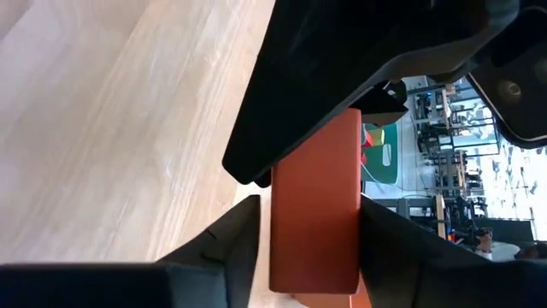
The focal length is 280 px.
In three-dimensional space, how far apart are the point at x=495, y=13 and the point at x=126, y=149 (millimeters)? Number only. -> 191
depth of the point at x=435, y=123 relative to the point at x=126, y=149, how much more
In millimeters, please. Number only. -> 3912
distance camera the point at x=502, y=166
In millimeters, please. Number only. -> 3638
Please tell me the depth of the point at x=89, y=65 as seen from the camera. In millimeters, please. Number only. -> 165
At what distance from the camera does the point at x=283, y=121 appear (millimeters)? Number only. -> 82
